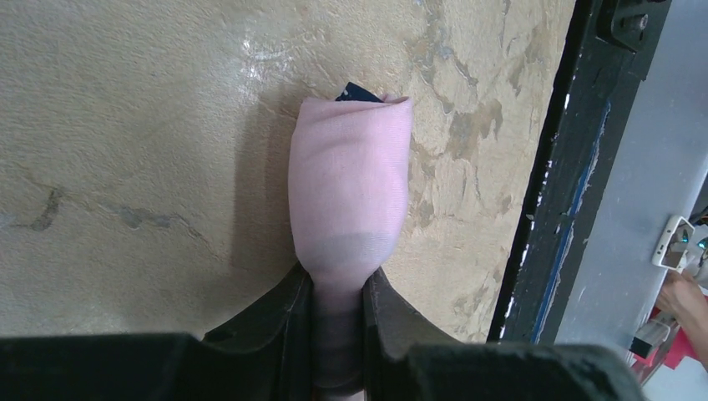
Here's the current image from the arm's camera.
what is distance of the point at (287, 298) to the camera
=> 9.6 cm.
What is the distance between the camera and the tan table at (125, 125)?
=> The tan table at (125, 125) sits about 9.9 cm away.
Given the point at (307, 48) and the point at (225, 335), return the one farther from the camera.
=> the point at (307, 48)
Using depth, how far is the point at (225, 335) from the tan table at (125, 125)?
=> Around 6.7 cm.
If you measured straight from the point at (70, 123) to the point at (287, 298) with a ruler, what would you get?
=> Just about 7.2 cm.
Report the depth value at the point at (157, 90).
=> I'd estimate 10.1 cm.
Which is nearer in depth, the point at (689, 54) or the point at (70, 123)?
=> Pretty sure it's the point at (70, 123).
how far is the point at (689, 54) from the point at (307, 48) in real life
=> 43.4 cm
